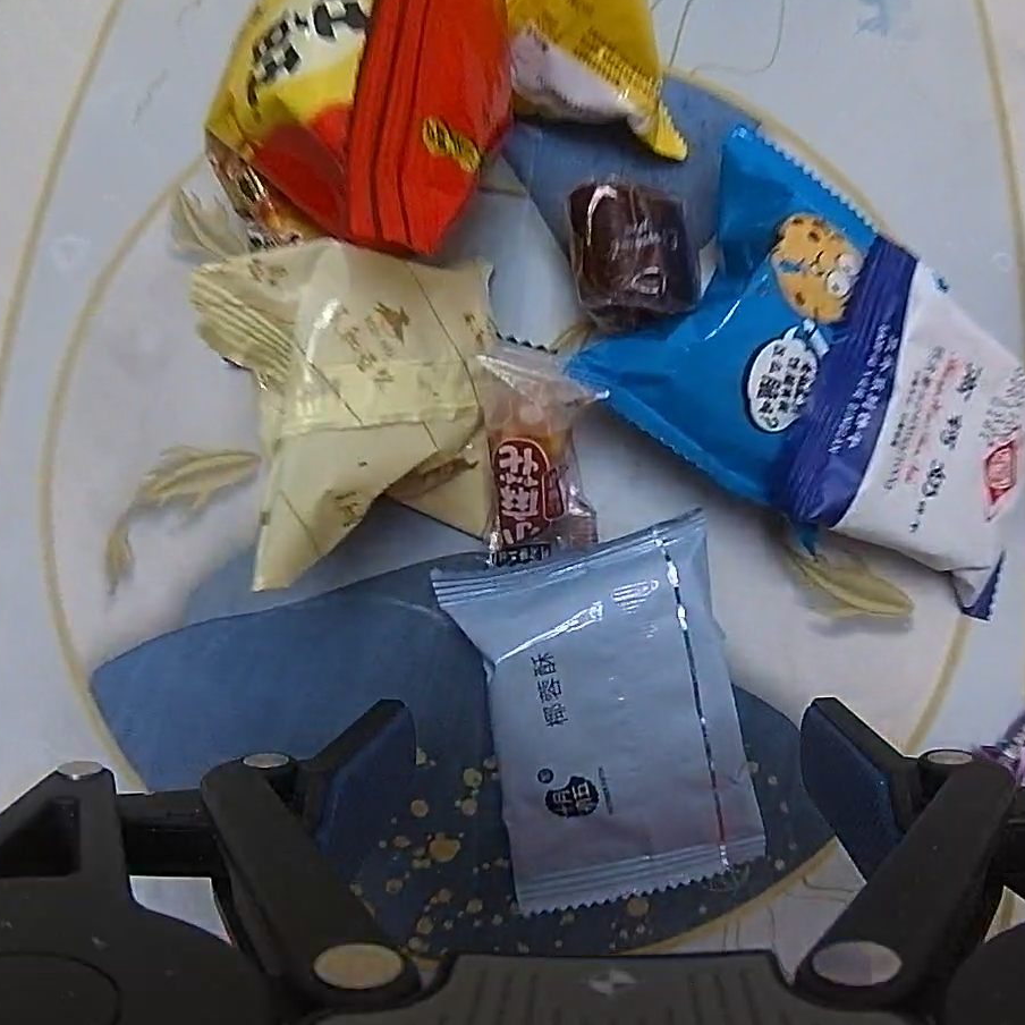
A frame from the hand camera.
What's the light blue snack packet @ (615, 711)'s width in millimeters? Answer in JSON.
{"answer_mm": 55}
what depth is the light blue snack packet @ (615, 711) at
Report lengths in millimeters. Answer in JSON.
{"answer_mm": 181}
